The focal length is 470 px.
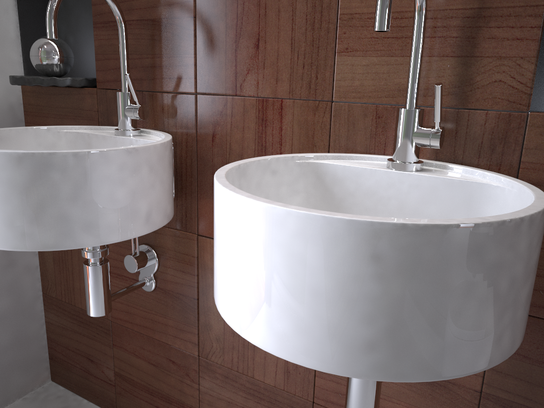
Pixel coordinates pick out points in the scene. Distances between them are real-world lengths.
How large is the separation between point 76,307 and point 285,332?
3.60ft

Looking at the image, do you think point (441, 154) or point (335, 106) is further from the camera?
point (335, 106)

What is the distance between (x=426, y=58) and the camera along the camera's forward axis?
755 millimetres

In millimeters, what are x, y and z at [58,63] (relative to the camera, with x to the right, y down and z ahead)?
(-534, -351, 1176)

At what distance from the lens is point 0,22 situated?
4.08ft

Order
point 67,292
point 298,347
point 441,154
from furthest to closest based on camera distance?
point 67,292 > point 441,154 > point 298,347

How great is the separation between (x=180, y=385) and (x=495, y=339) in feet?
3.08

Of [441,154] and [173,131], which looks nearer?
[441,154]

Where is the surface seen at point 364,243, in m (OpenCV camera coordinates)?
(0.09, 0.04, 0.44)

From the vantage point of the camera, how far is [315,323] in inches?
18.6

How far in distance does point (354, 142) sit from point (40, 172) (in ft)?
1.73

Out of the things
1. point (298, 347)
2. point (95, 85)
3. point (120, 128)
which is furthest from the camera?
point (95, 85)

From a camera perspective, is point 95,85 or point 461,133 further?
point 95,85

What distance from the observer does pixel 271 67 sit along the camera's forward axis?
0.90m

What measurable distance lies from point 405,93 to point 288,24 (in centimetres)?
25

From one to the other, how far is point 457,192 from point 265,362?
60cm

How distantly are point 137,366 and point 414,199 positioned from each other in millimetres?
944

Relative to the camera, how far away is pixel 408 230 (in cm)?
43

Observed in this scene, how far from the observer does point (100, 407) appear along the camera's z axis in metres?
1.44

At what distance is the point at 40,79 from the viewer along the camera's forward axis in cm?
113

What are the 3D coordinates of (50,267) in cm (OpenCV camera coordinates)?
(-67, 19, 143)

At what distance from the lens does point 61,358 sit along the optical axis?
1.50 meters

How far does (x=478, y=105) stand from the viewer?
730 mm
